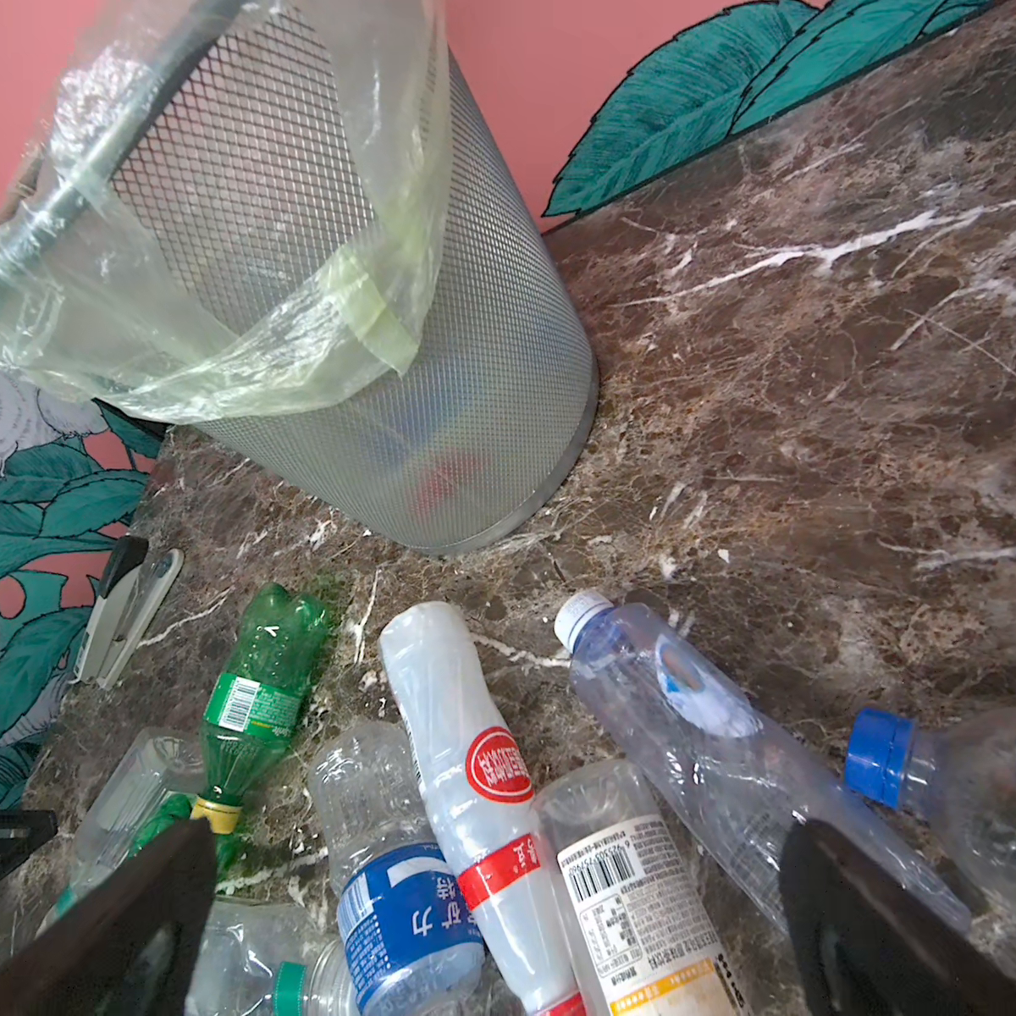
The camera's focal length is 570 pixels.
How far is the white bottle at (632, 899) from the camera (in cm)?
22.1
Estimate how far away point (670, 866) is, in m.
0.23
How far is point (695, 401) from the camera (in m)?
0.36
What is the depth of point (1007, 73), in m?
0.34
